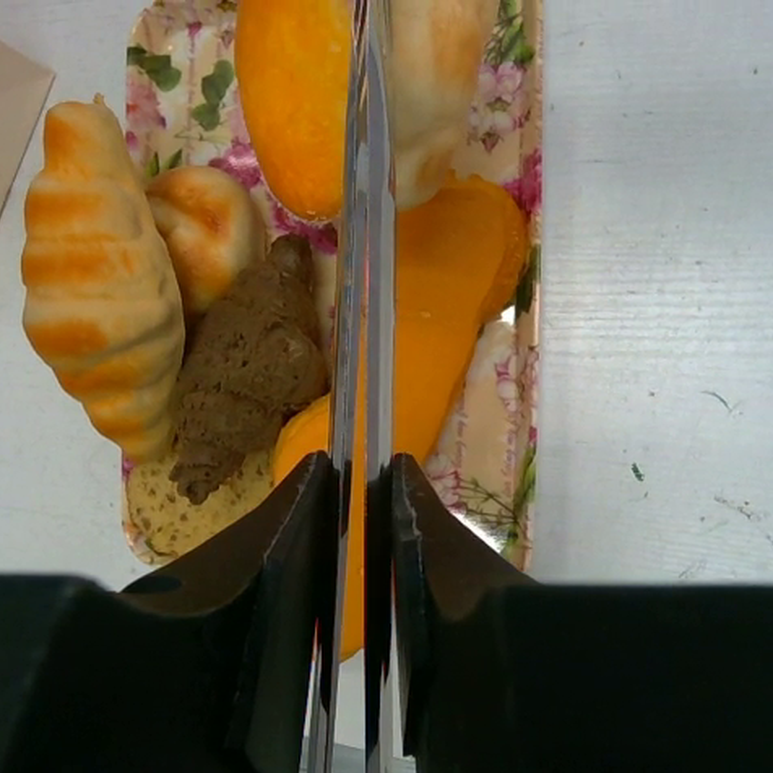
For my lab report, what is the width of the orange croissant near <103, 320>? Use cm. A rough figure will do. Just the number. 6
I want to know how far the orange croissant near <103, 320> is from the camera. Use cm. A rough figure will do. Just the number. 24
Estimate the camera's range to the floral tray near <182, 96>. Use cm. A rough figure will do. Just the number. 34
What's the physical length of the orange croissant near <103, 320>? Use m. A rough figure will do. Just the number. 0.15
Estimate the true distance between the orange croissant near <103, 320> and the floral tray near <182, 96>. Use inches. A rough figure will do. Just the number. 6
